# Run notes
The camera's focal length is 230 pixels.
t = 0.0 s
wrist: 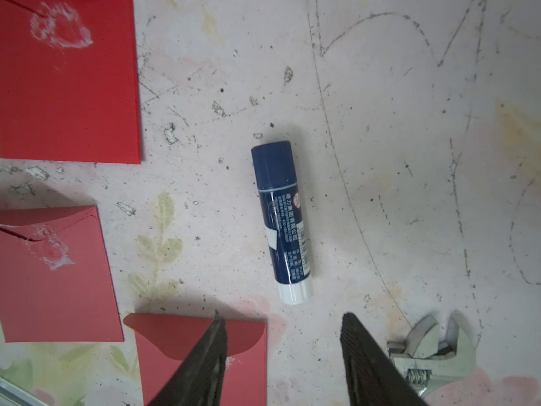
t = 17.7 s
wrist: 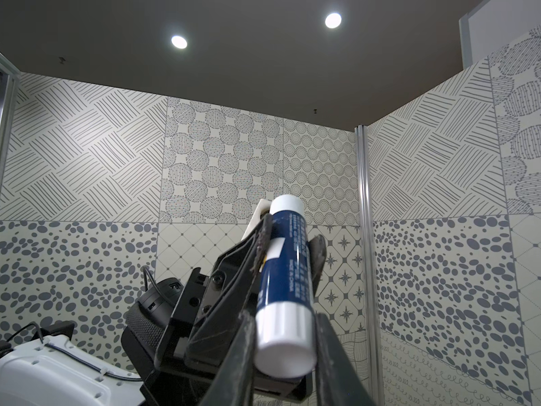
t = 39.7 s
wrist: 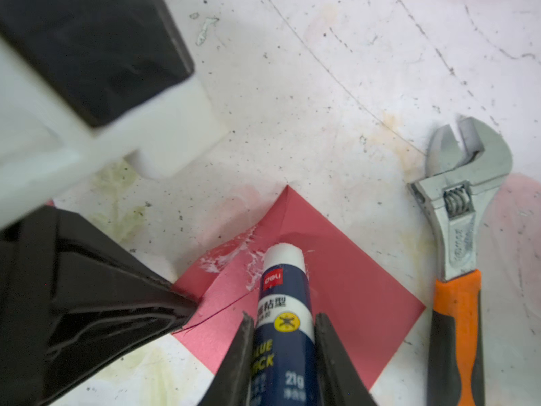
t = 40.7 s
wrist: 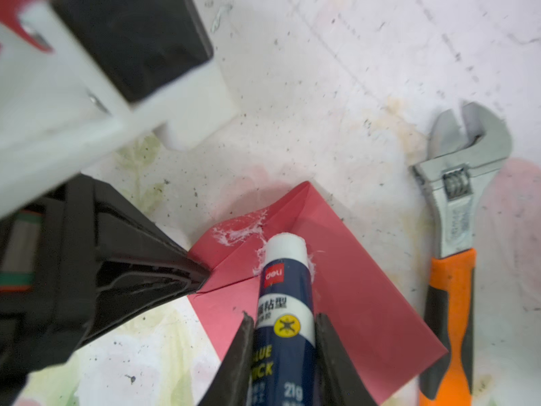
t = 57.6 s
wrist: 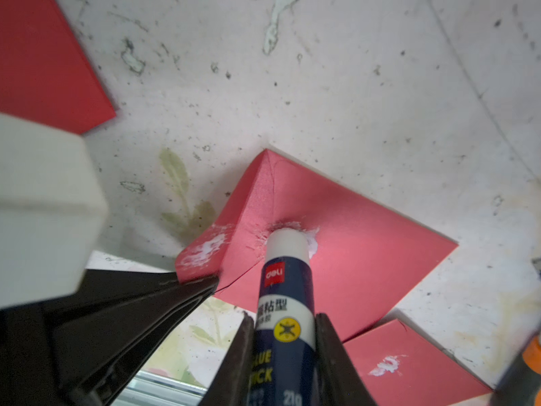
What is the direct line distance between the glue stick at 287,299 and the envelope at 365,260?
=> About 6.3 centimetres, straight-line.
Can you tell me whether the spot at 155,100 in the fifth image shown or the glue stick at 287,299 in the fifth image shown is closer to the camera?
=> It looks like the glue stick at 287,299 in the fifth image shown is nearer.
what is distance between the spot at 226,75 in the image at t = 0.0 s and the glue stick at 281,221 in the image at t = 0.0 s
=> About 9.6 centimetres, straight-line.
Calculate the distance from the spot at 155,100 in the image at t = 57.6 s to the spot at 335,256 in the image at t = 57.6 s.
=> The distance is about 12.2 centimetres.
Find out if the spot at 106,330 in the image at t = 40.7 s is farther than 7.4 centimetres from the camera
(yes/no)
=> Yes
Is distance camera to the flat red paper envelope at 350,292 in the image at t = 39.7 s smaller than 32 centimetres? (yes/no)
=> Yes
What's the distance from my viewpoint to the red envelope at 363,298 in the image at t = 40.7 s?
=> It's 13.1 centimetres away.
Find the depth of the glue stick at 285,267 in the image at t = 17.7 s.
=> Roughly 9.9 centimetres.
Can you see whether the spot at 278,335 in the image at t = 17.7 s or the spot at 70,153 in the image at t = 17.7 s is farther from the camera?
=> The more distant is the spot at 70,153 in the image at t = 17.7 s.
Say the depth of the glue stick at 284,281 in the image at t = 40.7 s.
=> Close to 9.8 centimetres.
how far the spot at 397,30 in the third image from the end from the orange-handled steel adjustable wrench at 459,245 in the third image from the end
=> Roughly 13.3 centimetres in a straight line.
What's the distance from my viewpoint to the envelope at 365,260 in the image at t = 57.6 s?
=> It's about 13.0 centimetres away.
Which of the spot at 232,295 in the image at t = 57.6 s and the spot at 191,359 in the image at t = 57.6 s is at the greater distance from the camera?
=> It would be the spot at 191,359 in the image at t = 57.6 s.
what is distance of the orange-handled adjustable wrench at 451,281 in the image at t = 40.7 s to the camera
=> Maybe 13.1 centimetres.
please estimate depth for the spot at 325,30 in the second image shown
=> 181.0 centimetres or so.
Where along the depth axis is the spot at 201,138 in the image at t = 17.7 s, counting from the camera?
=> Estimated at 67.0 centimetres.
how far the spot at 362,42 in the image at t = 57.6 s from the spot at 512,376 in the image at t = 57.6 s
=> About 21.5 centimetres, straight-line.
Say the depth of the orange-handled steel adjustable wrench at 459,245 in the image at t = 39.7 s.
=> The depth is 12.7 centimetres.
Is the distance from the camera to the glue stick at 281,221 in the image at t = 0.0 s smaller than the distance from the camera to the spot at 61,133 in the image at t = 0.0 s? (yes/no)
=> Yes
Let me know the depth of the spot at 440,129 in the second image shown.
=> About 57.6 centimetres.
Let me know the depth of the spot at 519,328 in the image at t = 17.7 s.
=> About 42.4 centimetres from the camera.
